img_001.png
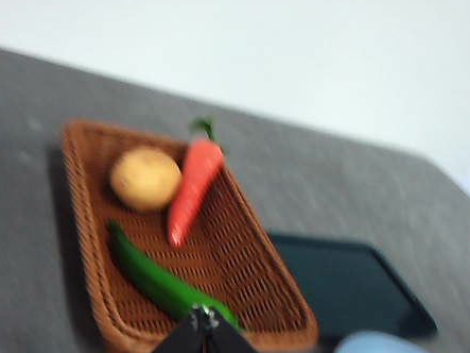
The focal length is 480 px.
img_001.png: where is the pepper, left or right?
left
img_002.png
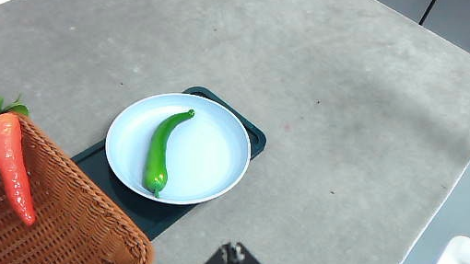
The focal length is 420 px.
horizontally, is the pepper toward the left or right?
left
